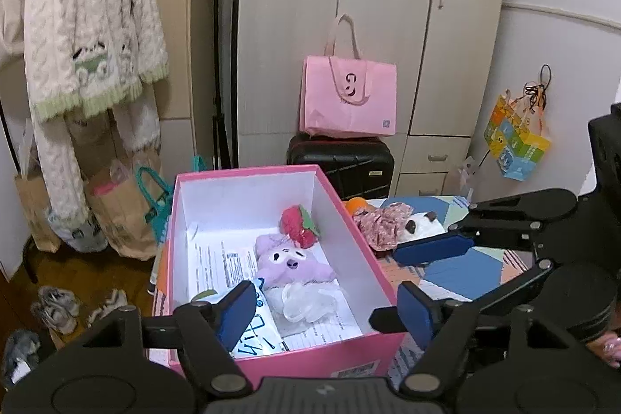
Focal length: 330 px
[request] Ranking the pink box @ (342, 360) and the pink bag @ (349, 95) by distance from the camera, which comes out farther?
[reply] The pink bag is the farther one.
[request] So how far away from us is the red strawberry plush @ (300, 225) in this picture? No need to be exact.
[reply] Somewhere near 46 cm.
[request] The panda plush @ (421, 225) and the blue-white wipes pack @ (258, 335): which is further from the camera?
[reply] I think the panda plush.
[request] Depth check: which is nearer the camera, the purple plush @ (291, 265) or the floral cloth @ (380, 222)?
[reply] The closer one is the purple plush.
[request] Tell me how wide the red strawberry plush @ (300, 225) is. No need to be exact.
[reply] 4 cm
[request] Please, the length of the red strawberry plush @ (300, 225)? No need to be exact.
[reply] My estimate is 6 cm.
